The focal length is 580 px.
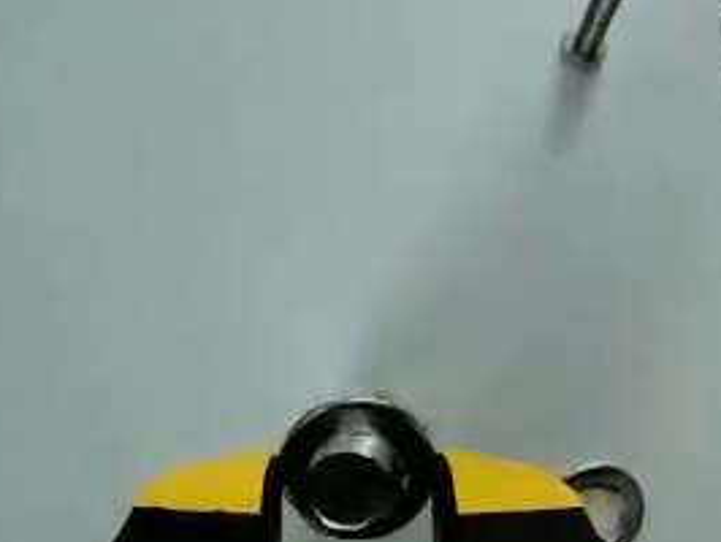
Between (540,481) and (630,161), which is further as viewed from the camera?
(630,161)

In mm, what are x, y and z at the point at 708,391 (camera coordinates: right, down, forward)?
(113, 42, 160)

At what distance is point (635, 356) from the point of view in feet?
0.540

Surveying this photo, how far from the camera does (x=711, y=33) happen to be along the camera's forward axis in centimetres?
17.6

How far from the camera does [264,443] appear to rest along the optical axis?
174 millimetres

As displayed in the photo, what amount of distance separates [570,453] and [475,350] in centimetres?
4.5

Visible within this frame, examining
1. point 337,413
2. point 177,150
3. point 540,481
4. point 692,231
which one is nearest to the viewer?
point 540,481

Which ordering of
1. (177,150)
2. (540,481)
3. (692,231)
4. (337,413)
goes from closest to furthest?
(540,481) → (337,413) → (692,231) → (177,150)

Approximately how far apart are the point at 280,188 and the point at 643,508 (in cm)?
15.9

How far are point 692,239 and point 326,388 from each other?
0.419 feet

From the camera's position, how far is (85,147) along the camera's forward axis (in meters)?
0.196

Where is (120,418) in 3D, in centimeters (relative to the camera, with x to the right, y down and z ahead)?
(-8.1, 5.2, 18.0)

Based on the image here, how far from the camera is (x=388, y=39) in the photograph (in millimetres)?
189

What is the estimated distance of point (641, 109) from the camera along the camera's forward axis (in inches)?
6.89

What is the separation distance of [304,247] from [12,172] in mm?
128

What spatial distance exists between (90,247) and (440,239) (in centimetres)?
12.2

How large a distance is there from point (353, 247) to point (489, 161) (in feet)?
0.169

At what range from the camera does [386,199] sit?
0.181 metres

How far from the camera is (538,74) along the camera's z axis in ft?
0.594

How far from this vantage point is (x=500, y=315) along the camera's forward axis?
17.1cm

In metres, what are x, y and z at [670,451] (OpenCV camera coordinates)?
(0.098, 0.060, 0.158)

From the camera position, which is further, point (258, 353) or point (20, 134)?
point (20, 134)

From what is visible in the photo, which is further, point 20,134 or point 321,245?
point 20,134
